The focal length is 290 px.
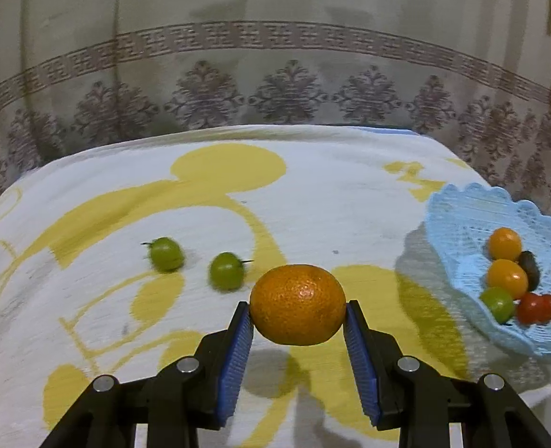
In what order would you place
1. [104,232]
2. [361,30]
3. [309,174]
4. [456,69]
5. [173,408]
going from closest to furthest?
[173,408], [104,232], [309,174], [361,30], [456,69]

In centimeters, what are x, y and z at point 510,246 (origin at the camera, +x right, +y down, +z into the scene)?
(23.7, 2.0, 22.4)

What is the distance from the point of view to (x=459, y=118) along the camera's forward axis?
0.51 metres

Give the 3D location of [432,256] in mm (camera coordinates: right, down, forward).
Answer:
(153, 31, 254)

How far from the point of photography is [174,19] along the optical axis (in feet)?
1.18

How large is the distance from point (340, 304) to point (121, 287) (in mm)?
202

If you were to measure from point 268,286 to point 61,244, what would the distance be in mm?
264

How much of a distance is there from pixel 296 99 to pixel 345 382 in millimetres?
470

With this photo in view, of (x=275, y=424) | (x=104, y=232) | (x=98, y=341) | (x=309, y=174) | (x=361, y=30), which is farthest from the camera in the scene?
(x=361, y=30)

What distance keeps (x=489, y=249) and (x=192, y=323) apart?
0.29 meters

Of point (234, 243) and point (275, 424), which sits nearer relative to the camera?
point (275, 424)

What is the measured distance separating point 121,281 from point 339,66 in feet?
1.59

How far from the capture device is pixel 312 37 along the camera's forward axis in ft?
1.39

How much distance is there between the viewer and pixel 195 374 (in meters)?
0.07

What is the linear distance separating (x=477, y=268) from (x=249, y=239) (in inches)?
9.10

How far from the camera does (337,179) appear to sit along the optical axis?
1.159 feet

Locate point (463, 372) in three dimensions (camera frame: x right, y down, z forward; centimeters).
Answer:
(14.1, 11.2, 16.6)

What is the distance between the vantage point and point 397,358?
0.08 meters

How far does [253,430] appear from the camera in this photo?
149 millimetres

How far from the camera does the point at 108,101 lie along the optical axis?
16.82 inches

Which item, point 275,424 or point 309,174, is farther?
point 309,174

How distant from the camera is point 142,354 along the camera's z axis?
0.18m
